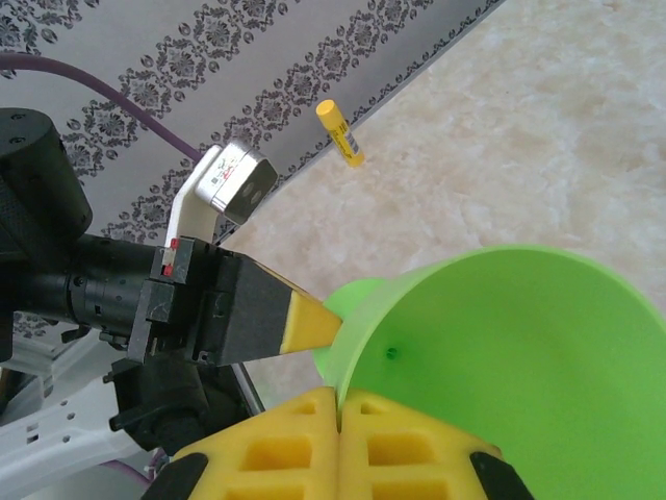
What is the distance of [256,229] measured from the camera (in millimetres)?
609

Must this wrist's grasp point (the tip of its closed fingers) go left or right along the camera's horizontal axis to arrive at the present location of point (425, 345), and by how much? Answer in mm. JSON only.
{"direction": "right", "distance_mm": 34}

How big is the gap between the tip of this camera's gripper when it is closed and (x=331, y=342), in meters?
0.138

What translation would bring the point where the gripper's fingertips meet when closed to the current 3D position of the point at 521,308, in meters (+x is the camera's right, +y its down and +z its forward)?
(0.056, -0.019, 0.030)

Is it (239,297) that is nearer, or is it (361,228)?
(239,297)

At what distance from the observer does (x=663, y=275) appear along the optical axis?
358 millimetres

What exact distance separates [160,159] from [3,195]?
1.362 ft

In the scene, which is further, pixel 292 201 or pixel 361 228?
pixel 292 201

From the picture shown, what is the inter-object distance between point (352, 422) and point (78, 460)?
369 mm

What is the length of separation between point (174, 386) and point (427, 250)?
0.977 ft

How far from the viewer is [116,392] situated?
35.1 cm

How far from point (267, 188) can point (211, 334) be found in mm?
97

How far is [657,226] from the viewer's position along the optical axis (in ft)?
1.244

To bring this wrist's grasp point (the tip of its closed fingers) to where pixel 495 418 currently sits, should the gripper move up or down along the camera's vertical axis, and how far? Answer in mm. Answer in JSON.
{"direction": "down", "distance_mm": 19}

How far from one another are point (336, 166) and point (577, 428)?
20.59 inches

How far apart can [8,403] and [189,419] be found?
0.494 meters

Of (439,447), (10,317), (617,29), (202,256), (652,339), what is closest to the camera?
(439,447)

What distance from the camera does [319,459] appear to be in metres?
0.062

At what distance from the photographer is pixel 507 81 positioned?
1.780 ft

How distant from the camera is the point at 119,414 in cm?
33.9

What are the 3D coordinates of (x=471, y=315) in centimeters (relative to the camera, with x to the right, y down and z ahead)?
(4.6, 2.0, 13.6)

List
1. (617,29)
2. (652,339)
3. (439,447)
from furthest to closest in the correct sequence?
(617,29) > (652,339) > (439,447)

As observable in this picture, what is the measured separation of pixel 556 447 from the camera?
0.394ft

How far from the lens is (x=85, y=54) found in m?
0.460

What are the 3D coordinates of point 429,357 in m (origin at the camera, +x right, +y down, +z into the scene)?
(0.036, 0.039, 0.154)

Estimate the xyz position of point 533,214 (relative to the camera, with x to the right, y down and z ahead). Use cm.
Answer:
(21.5, -4.3, 43.7)

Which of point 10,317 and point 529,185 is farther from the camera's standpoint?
point 529,185
